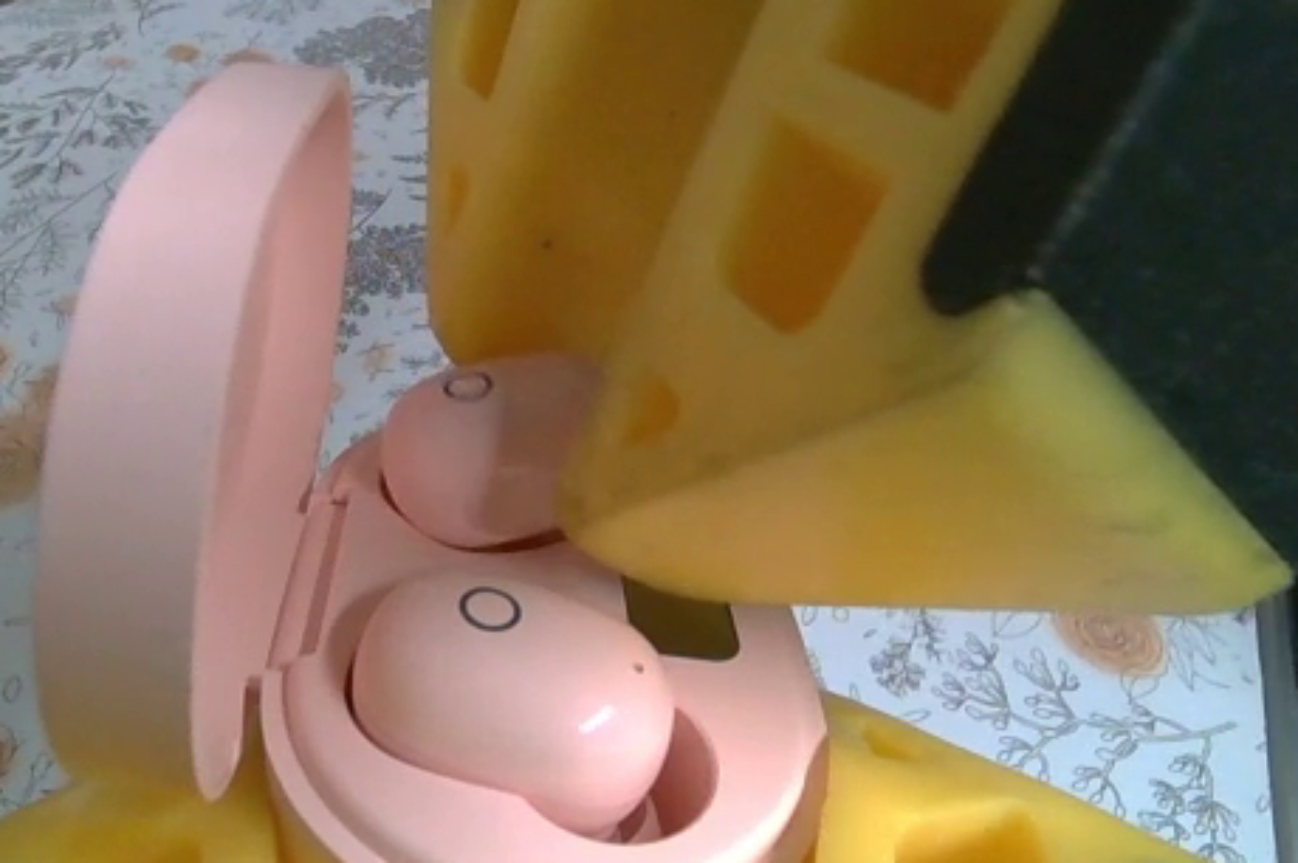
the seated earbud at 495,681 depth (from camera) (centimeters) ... 6.8
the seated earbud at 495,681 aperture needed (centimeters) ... 1.3
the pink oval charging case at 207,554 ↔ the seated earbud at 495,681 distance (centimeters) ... 2.2
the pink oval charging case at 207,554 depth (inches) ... 2.1
